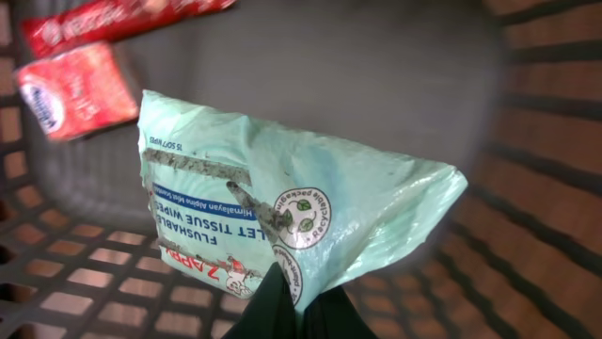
**Identify the one closer to the camera: point <431, 239> or point <581, 178>. Reply in plain English.**
The nearer one is point <581, 178>.

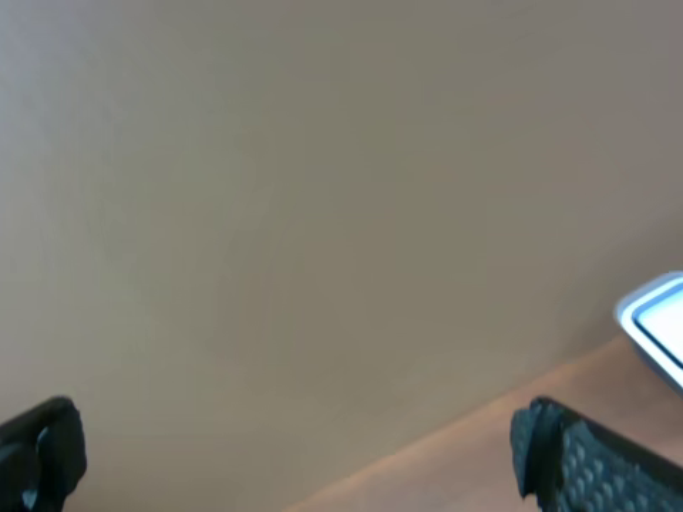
**Identify the one closer to the camera: point <359, 233> or point <20, 43>. Reply in plain English.**
The nearer one is point <20, 43>.

